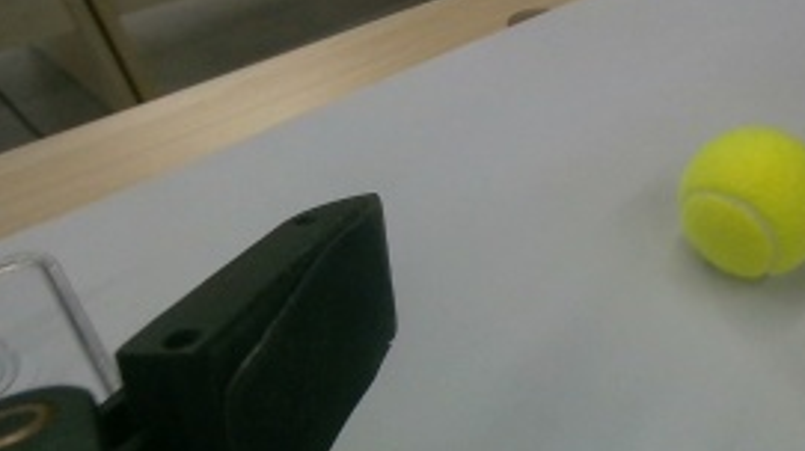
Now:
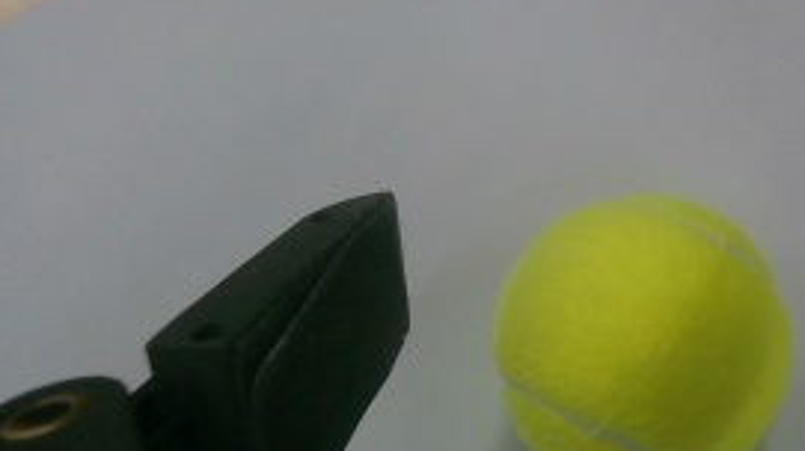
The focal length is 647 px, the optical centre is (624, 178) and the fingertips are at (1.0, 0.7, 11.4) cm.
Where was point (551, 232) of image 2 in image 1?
[715, 140]
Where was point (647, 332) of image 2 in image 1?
[766, 164]
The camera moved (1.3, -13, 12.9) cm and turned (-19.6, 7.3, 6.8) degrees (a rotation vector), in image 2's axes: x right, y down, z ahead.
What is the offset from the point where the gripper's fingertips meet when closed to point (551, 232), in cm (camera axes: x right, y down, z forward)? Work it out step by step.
Match in image 1: (715, 140)
Lens distortion: small
With the camera's turn undone = (715, 140) rotated by (19.6, -7.3, -6.8) degrees = (616, -101)
Parallax in y = -101 - 232 = -333 px
Pixels from centre = -101 - 178 = -279 px
Depth = (focal length * move down - pixels from centre * move ahead) / parallax = (647 * (-13) - (-279) * 12.9) / (-333) = (-8411 - (-3599.1)) / (-333) = -4811.9 / (-333) = 14.5 cm
Right of the camera = (x - centre x) * depth / focal length = (551 - 624) * 14.5 / 647 = -1.6 cm
Down from the camera = (y - centre y) * depth / focal length = (232 - 178) * 14.5 / 647 = 1.2 cm
From the fingertips = (right, down, depth) - fingertips = (-1.6, 1.2, 14.5) - (1.0, 0.7, 11.4) = (-2.6, 0.5, 3.1) cm
Is that point where the fingertips would close? no
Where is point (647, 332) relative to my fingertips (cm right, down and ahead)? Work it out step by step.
Match in image 1: (766, 164)
Lens distortion: small
With the camera's turn undone = (766, 164) rotated by (19.6, -7.3, -6.8) degrees = (672, -79)
Parallax in y = -79 - 332 = -411 px
Pixels from centre = -79 - 178 = -257 px
Depth = (focal length * move down - pixels from centre * move ahead) / parallax = (647 * (-13) - (-257) * 12.9) / (-411) = (-8411 - (-3315.3)) / (-411) = -5095.7 / (-411) = 12.4 cm
Right of the camera = (x - centre x) * depth / focal length = (647 - 624) * 12.4 / 647 = 0.4 cm
Down from the camera = (y - centre y) * depth / focal length = (332 - 178) * 12.4 / 647 = 3.0 cm
From the fingertips = (right, down, depth) - fingertips = (0.4, 3.0, 12.4) - (1.0, 0.7, 11.4) = (-0.6, 2.3, 1.0) cm
Is that point where the fingertips would close? no
